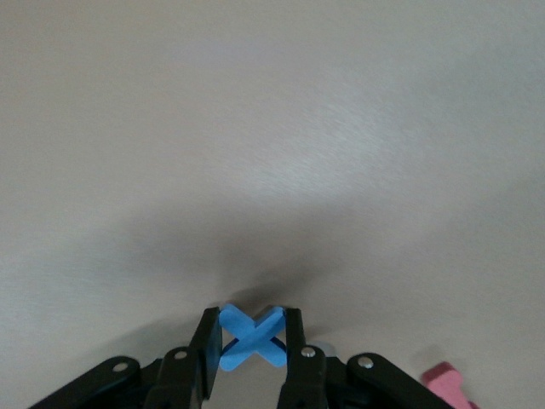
what depth is the point at column 191, row 91 at
Answer: about 160 mm
Along the viewing direction, how far away is the point at column 444, row 319?
Answer: about 159 mm
Give me the range from the camera to the point at column 277, row 136.
Answer: about 159 mm
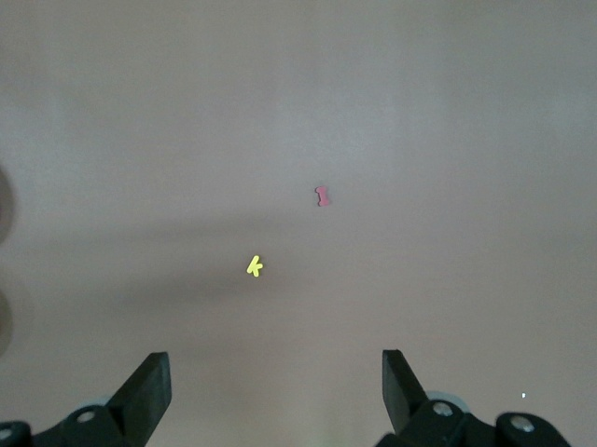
what depth is the point at column 304, row 44 at
Answer: about 574 mm
Along the viewing direction, how far away is the point at column 240, row 252?
Answer: about 620 mm
Give me the range from the camera to the point at column 112, row 78.
Answer: about 569 mm
